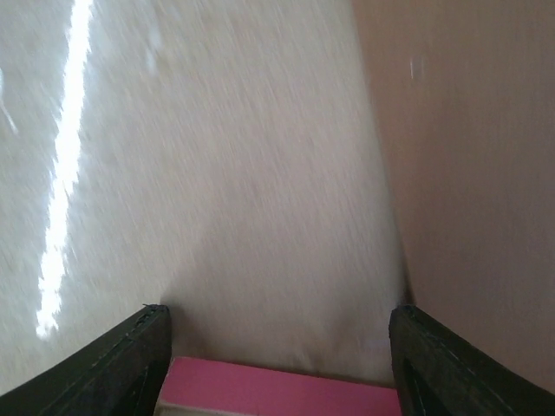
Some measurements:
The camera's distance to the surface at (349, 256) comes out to 0.099 meters.
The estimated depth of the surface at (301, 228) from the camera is 0.097 meters.
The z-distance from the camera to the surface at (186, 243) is 0.094 meters.
